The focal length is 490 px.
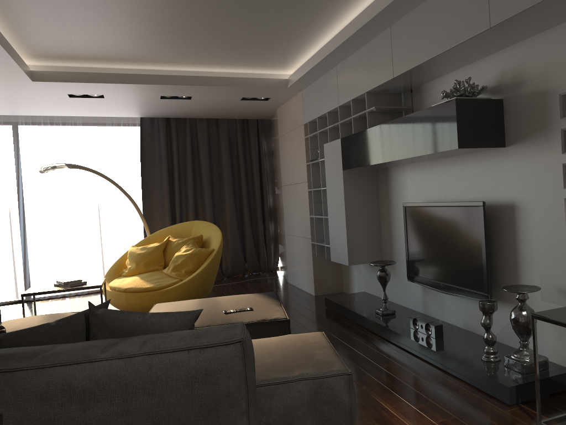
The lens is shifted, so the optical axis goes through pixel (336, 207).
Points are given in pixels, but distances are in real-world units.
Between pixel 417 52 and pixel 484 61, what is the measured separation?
1.53ft

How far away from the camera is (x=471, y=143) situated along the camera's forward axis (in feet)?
10.3

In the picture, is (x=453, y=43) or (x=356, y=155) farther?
(x=356, y=155)

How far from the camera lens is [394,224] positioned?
15.6ft

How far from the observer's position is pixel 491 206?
3.40 m

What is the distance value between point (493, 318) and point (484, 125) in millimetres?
1365

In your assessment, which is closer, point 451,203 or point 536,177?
point 536,177

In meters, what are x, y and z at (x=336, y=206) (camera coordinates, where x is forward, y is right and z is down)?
(5.09, 0.00, -0.01)

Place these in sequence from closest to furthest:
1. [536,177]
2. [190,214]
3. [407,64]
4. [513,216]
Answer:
[536,177], [513,216], [407,64], [190,214]

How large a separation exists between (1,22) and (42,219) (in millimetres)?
3790

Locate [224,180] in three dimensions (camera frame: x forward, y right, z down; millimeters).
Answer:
(7622, -1752, -422)

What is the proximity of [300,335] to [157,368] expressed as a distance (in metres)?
1.16

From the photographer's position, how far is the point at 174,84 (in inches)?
206

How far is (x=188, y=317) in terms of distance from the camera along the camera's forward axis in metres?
2.17

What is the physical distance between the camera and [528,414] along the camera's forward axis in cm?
255

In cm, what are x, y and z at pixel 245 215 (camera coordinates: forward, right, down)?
(780, -147, 13)

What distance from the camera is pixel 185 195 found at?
7.43 metres

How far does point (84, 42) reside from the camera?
4.28 metres

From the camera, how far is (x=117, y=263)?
19.4 ft

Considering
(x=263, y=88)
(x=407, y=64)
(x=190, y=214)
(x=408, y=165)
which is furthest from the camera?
(x=190, y=214)

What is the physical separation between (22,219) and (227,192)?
2795 mm

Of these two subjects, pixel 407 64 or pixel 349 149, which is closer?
pixel 407 64

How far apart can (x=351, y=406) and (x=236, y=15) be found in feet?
10.0
